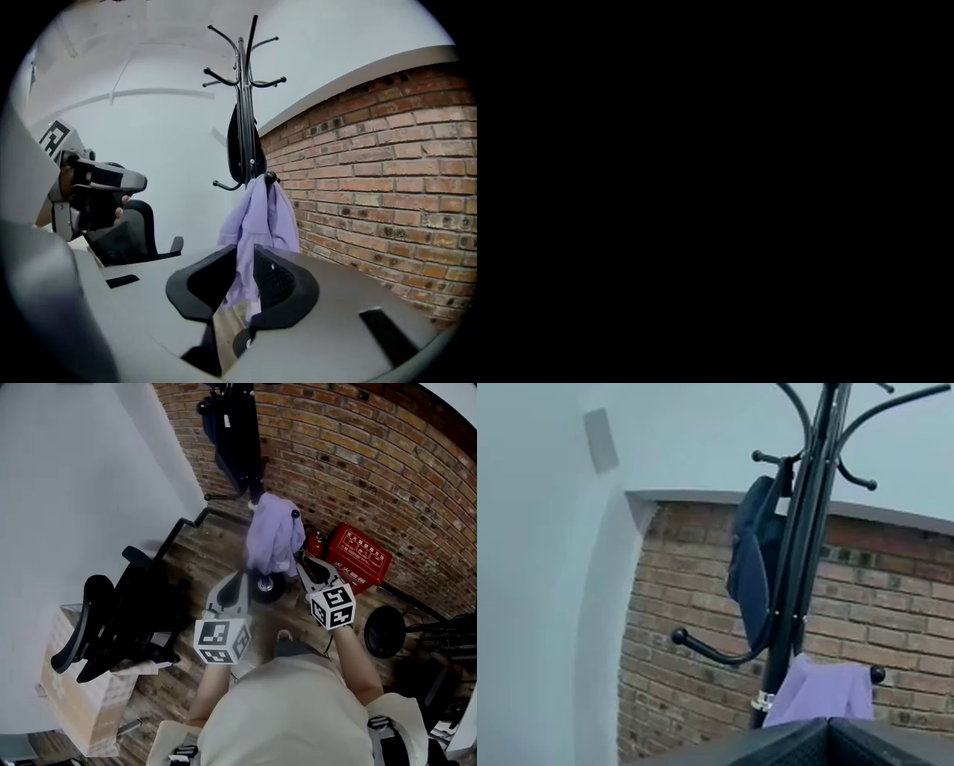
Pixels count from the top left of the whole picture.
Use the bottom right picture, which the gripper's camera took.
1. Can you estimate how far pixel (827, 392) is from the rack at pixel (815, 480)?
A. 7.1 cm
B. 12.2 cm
B. 12.2 cm
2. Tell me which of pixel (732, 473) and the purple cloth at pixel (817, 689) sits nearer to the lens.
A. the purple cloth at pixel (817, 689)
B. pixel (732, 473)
A. the purple cloth at pixel (817, 689)
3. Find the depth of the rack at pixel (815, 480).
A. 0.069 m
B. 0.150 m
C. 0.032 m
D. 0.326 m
D. 0.326 m
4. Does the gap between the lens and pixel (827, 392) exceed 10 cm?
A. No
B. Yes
B. Yes
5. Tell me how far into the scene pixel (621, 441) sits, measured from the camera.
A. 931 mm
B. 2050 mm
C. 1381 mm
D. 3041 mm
A. 931 mm
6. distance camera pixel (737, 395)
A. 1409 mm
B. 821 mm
B. 821 mm
